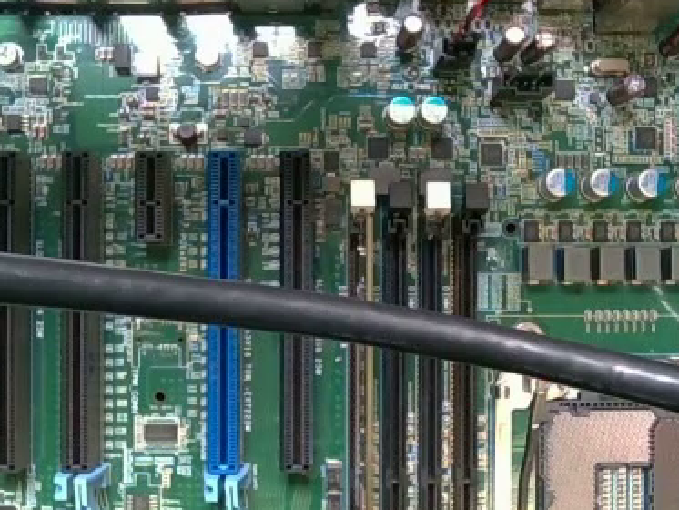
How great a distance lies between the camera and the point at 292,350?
205 millimetres

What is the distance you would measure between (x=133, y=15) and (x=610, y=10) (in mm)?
138

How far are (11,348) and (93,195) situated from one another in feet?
0.16

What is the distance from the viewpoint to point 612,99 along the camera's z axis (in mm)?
215

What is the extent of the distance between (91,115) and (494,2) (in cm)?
12.3

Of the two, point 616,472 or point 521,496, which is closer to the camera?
point 521,496

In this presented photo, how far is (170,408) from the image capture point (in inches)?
8.09

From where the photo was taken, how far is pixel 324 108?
21.4cm

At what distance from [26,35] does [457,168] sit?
13.3 cm

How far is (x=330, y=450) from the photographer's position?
0.678 feet

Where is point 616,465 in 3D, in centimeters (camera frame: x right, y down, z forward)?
(8.1, 6.2, 20.9)

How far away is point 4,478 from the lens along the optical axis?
0.662 feet

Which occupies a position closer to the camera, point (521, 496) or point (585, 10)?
point (521, 496)

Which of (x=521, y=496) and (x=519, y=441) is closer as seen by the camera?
(x=521, y=496)

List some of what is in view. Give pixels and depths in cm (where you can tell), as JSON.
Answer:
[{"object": "black cable", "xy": [286, 314]}, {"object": "CPU socket", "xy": [623, 499], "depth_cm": 20.8}]

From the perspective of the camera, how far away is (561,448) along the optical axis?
208mm

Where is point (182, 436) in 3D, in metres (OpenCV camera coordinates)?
(-0.046, 0.053, 0.205)

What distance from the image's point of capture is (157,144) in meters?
0.21
